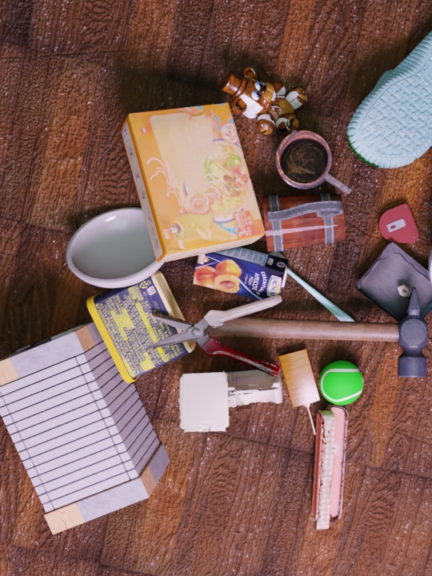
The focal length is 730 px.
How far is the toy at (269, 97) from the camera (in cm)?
103.0
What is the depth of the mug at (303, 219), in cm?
103.2
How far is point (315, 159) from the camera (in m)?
0.986
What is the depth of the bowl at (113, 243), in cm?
104.6
